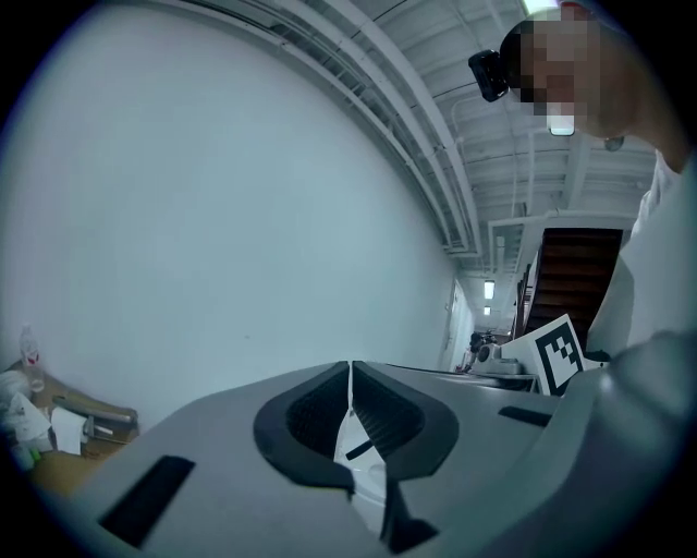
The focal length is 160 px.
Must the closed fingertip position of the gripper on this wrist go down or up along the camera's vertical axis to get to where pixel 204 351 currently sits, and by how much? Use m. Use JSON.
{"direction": "down", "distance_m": 0.197}

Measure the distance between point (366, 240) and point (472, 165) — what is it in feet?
4.928

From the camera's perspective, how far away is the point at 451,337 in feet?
8.784

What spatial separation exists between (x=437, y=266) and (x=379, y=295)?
132.1cm

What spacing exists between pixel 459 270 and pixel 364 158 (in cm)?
301.3

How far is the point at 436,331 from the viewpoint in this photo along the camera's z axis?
2067 millimetres

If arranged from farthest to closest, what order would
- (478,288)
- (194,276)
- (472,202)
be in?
(478,288) → (472,202) → (194,276)

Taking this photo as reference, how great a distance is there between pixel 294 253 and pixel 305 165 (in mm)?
454

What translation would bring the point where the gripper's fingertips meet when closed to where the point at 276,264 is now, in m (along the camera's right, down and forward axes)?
(-0.299, -0.118, 0.526)

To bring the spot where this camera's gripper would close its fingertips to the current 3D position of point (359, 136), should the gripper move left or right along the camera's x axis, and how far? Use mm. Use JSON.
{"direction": "right", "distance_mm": 81}

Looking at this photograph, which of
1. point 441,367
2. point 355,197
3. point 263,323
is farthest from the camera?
point 441,367

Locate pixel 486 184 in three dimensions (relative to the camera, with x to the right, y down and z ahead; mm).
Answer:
(1540, -1062, 1358)

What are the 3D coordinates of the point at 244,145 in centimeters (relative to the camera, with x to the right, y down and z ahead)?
(-42.7, -55.9, 50.2)

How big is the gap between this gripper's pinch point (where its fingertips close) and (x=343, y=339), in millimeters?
827

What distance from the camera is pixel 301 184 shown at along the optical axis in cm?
69.7

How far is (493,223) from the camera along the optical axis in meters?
1.491

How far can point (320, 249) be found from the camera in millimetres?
782

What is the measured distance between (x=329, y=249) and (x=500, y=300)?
16.712 feet

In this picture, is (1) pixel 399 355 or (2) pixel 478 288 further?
(2) pixel 478 288

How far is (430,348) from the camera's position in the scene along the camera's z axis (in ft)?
6.351

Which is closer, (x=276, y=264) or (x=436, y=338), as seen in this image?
(x=276, y=264)

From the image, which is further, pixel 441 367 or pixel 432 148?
pixel 441 367

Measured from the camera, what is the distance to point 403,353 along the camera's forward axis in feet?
4.580

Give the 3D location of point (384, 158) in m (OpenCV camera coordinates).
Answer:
(0.313, -1.024, 1.185)

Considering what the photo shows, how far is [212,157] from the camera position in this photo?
1.407ft

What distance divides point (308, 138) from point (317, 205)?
15.37 inches

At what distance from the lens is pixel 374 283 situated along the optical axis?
1067mm
